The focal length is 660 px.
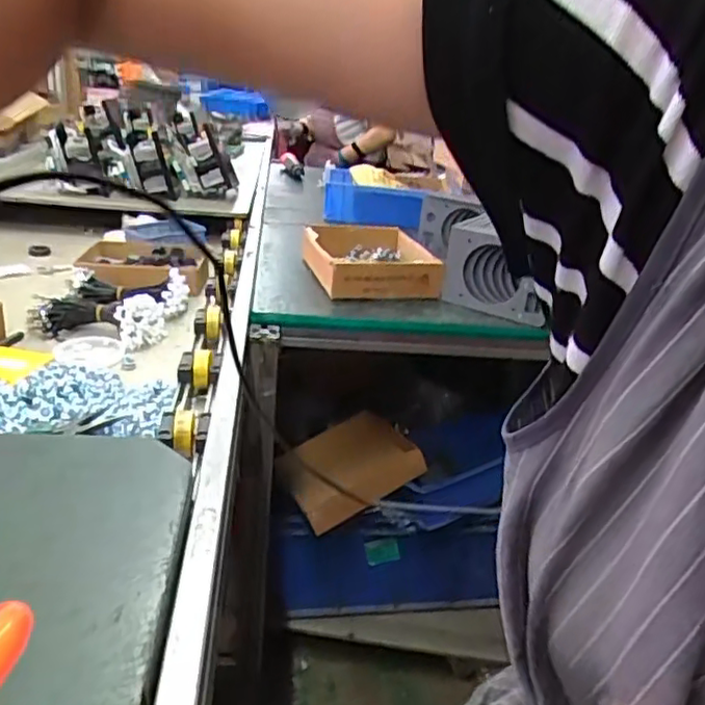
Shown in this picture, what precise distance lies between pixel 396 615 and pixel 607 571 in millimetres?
1135

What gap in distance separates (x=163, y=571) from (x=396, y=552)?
0.869 metres

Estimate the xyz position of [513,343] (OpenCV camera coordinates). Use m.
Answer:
(0.231, -0.013, 0.953)

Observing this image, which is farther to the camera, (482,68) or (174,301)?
(174,301)

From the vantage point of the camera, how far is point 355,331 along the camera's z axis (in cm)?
90.6

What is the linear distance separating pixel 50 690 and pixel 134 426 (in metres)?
0.373

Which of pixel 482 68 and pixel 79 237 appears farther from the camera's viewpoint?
pixel 79 237

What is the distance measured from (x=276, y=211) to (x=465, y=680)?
3.413 feet

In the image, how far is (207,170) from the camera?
59.60 inches

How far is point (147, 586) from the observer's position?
1.353 feet

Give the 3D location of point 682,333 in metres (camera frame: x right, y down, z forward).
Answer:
(0.097, -0.006, 0.195)

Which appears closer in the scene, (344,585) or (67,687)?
(67,687)

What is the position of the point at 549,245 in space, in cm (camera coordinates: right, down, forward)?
(7.3, -3.9, 24.4)

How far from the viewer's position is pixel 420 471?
114.7 cm

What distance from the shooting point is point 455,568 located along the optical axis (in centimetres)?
127.9

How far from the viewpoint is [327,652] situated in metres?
1.285

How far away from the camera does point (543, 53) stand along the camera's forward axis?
190mm

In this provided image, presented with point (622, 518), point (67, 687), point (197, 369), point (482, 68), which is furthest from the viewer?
point (197, 369)

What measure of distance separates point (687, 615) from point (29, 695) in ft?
1.011

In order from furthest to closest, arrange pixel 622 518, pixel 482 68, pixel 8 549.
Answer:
1. pixel 8 549
2. pixel 622 518
3. pixel 482 68

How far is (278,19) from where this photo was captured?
0.236 meters

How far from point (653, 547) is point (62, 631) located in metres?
0.323

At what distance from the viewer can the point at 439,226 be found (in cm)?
123.4
